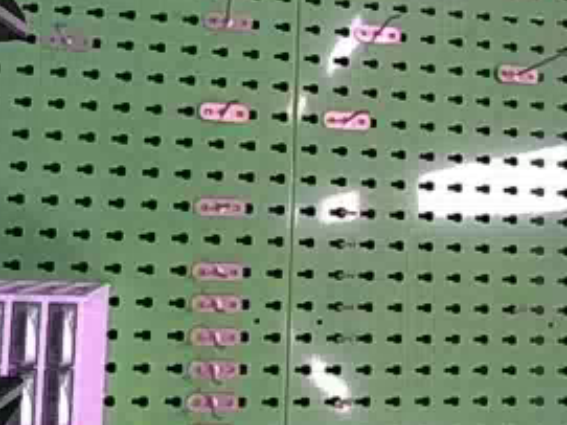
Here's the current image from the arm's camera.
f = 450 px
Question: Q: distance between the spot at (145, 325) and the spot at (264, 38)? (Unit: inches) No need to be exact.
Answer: 19

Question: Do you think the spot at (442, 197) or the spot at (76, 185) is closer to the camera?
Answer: spot at (76, 185)

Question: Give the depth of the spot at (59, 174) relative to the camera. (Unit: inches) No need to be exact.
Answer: 26

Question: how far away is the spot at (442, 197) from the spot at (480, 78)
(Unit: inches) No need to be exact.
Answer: 8

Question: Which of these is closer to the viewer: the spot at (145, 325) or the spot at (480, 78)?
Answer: spot at (145, 325)

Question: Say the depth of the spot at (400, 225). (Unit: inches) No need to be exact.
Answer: 30

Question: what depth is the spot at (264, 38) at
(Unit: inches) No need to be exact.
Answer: 29

